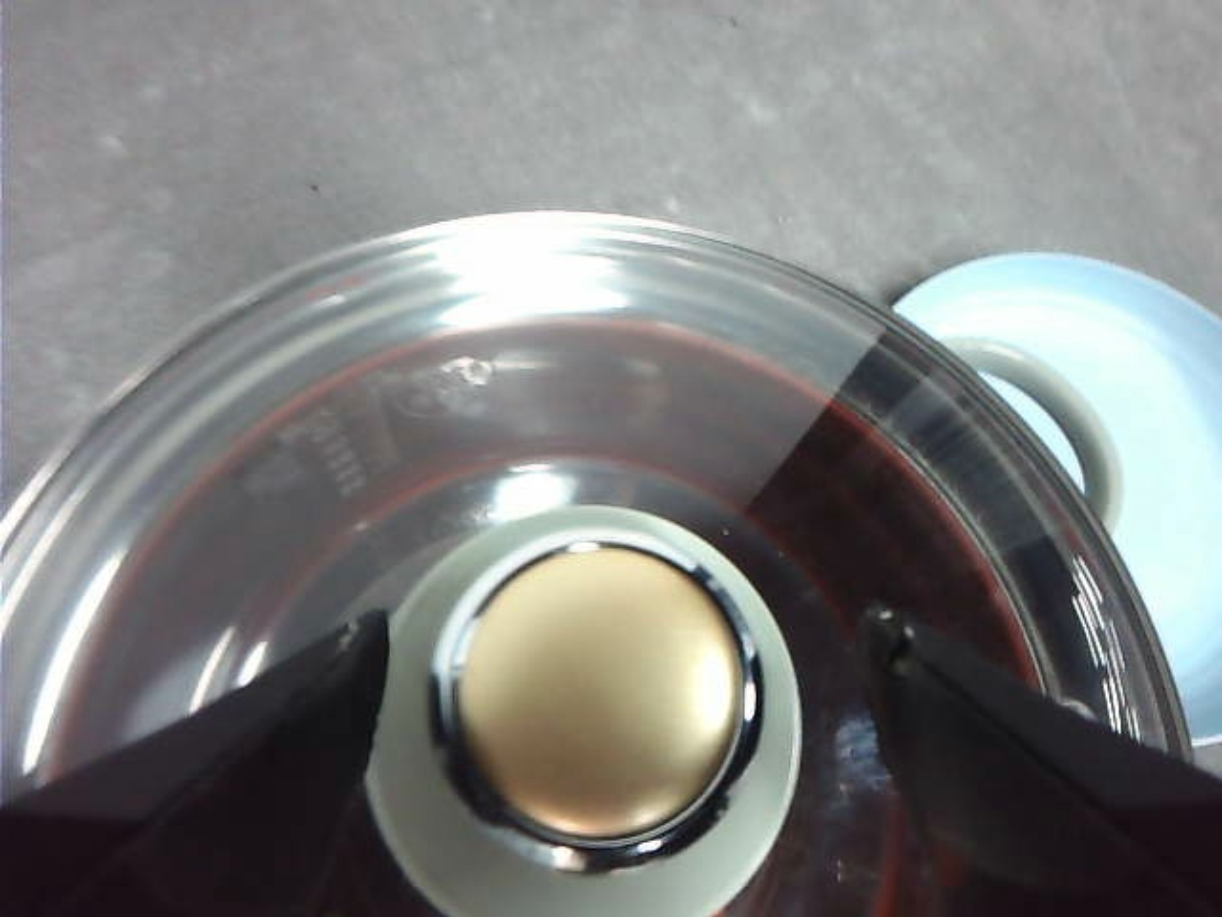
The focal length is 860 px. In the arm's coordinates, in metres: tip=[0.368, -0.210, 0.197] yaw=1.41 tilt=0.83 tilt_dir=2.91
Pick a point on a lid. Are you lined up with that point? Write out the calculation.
Lid: at (443, 405)
Going straight down, the gripper lands at: (624, 634)
Offset right in the image ≈ -0.041 m
Offset up in the image ≈ 0.076 m
Image right, in the arm's axes = (cos(yaw), sin(yaw)) = (cos(1.41), sin(1.41)) = (0.160, 0.987)
Image up, in the arm's axes = (-sin(yaw), cos(yaw)) = (-0.987, 0.160)
Move = offset right × image right + offset up × image up = -0.041 × (0.160, 0.987) + 0.076 × (-0.987, 0.160) = (-0.082, -0.028) m
New position = tip + move = (0.368, -0.210) + (-0.082, -0.028) = (0.286, -0.238) m
Length of the move = √((-0.082)² + (-0.028)²) = 0.087 m
Lined up (within 0.02 m)? 0.087 ≥ 0.02, so no
